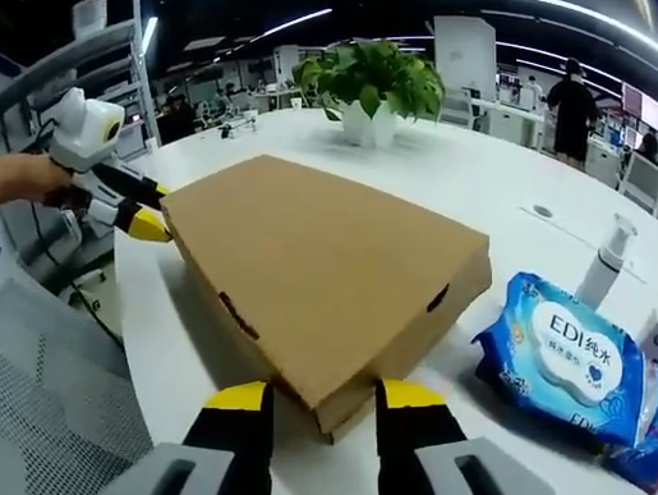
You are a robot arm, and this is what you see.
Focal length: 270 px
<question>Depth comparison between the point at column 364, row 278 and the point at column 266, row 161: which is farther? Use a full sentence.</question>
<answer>Depth comparison of the point at column 364, row 278 and the point at column 266, row 161: the farther is the point at column 266, row 161.</answer>
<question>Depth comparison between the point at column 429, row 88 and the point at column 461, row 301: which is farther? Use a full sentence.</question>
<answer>Depth comparison of the point at column 429, row 88 and the point at column 461, row 301: the farther is the point at column 429, row 88.</answer>
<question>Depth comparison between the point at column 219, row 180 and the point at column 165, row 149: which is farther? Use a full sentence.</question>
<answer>Depth comparison of the point at column 219, row 180 and the point at column 165, row 149: the farther is the point at column 165, row 149.</answer>
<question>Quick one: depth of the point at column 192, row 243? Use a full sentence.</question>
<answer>Looking through the camera, the point at column 192, row 243 is about 17.9 centimeters away.</answer>
